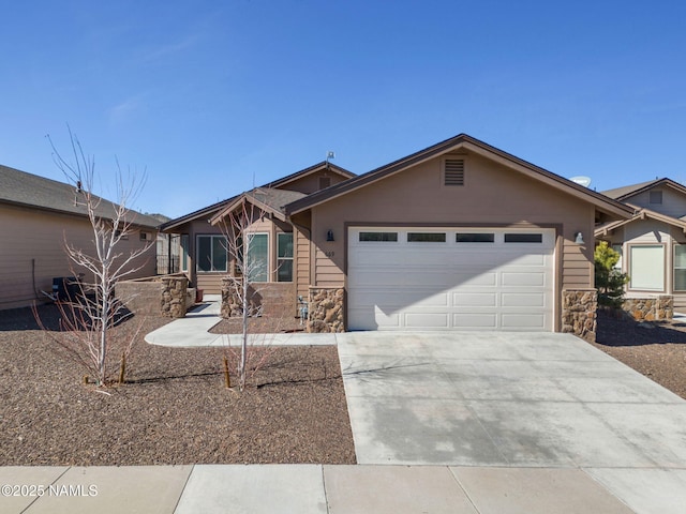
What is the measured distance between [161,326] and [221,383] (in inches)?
200

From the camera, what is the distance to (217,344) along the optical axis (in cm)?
732

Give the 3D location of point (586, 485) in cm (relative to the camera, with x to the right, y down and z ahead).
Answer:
(223, 209, 325)

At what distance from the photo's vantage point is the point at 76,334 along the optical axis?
5684 millimetres

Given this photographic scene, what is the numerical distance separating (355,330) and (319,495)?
18.5ft

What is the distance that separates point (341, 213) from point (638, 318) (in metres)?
10.8

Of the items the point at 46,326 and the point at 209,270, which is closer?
the point at 46,326

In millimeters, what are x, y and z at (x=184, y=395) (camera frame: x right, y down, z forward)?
(-2131, 1871, 4781)

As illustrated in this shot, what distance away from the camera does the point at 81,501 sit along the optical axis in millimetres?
2859

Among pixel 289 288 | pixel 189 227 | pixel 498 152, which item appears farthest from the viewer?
pixel 189 227

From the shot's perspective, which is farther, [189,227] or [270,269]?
[189,227]

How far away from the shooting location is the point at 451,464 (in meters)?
3.54

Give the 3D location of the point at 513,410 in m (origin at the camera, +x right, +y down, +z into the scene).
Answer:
(2.29, 2.06, 4.75)

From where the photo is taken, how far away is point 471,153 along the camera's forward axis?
8375 mm

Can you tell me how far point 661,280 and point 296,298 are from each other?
1387 centimetres

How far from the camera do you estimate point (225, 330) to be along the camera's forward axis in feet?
28.6

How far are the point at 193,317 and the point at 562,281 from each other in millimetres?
9947

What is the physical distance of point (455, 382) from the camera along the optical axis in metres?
5.64

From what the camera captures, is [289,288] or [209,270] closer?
[289,288]

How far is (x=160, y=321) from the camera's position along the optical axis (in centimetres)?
984

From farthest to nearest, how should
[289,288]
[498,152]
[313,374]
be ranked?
[289,288], [498,152], [313,374]

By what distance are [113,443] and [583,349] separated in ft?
27.2

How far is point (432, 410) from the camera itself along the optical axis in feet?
15.4
